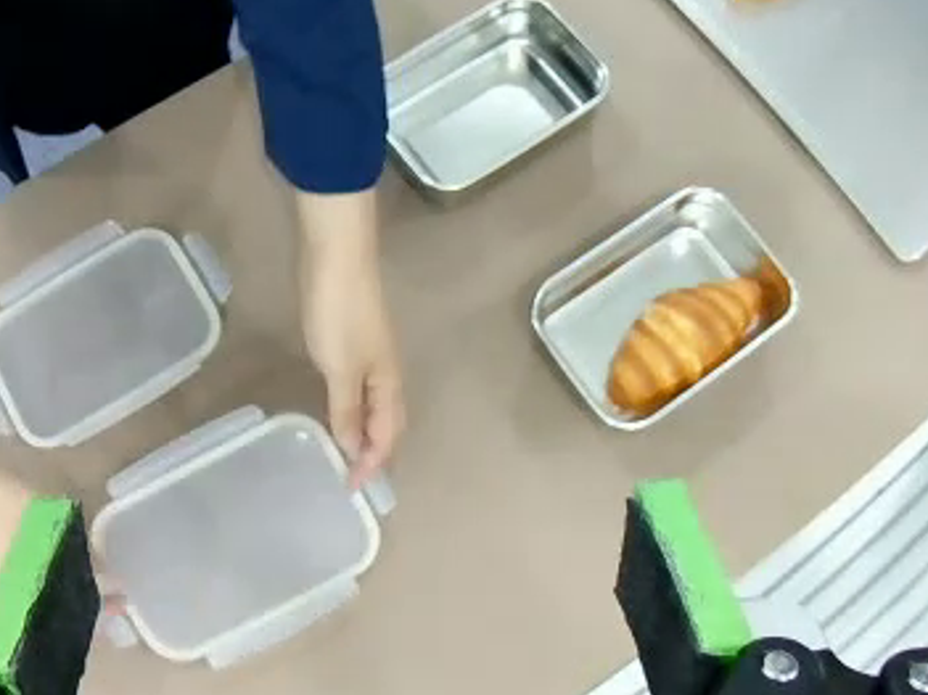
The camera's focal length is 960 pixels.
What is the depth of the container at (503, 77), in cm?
79.9
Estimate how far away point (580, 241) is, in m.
0.755
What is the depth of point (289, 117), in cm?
59.6
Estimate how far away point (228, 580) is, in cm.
62.9
